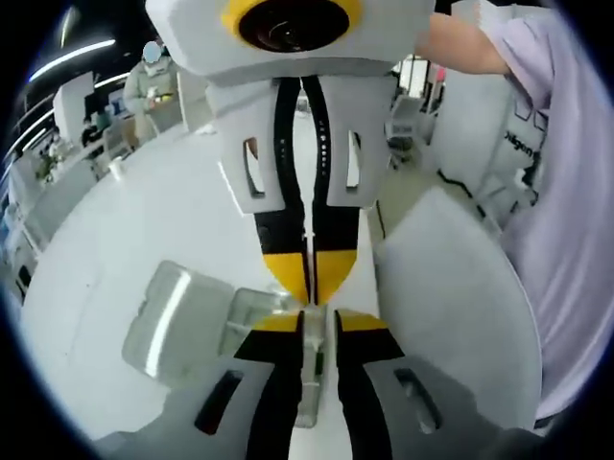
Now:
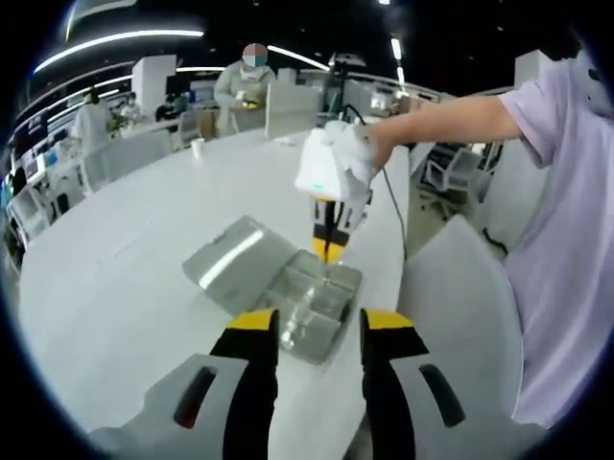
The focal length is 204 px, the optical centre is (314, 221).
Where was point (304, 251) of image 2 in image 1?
[244, 290]
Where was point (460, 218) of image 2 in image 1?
[436, 193]
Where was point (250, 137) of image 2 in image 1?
[171, 135]
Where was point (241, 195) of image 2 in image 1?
[164, 216]
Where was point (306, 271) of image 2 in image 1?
[255, 317]
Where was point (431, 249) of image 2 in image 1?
[403, 234]
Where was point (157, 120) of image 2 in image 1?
[84, 145]
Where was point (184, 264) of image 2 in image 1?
[123, 351]
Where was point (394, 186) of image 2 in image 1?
hidden
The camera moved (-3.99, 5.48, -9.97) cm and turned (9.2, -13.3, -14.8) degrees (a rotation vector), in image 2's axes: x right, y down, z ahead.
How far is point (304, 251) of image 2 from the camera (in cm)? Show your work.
In image 1: (244, 290)
Lens distortion: too large to triangulate
Depth by eye ≈ 34.6 cm
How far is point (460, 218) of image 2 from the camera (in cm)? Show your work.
In image 1: (436, 193)
Lens distortion: too large to triangulate
Depth by eye ≈ 30.8 cm
